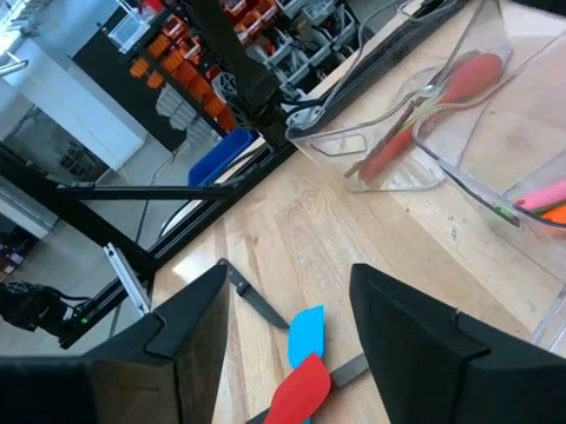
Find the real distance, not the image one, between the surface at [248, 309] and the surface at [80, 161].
It comes to 5.22m.
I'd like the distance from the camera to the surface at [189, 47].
It's about 2.19m away.
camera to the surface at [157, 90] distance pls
2.55m or so.
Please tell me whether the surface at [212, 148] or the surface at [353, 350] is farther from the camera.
The surface at [212, 148] is more distant.
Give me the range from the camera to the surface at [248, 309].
It's about 0.46m away.
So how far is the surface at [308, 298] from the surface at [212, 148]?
It comes to 2.26m.
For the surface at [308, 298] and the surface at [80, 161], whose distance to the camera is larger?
The surface at [80, 161] is more distant.
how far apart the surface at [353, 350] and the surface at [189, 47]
They're about 2.24m apart.
